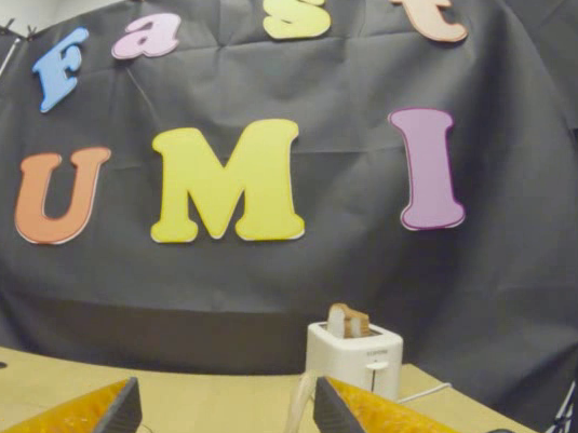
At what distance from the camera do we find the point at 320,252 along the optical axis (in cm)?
75.9

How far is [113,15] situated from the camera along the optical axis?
98.2 cm

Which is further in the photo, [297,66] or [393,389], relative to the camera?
[297,66]

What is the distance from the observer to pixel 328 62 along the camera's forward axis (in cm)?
85.4

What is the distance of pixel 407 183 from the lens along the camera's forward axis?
2.526 feet

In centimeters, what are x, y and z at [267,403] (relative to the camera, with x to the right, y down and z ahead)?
(-2.8, 39.7, 58.7)

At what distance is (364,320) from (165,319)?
0.452 metres

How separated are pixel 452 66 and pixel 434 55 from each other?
0.057 meters

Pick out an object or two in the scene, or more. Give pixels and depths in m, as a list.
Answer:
- toaster [353,356]: 0.495 m

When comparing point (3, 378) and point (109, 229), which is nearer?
point (3, 378)

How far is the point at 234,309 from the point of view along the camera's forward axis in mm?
748

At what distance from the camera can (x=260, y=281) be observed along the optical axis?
0.757m

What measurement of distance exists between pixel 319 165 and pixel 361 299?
0.348 metres

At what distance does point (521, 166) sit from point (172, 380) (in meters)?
1.018

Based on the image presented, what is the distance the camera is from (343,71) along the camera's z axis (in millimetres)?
844

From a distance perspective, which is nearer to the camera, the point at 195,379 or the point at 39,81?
the point at 195,379

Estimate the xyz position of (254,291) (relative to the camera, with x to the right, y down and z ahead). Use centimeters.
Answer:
(-7.2, 18.2, 75.5)

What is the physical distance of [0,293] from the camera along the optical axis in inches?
30.81
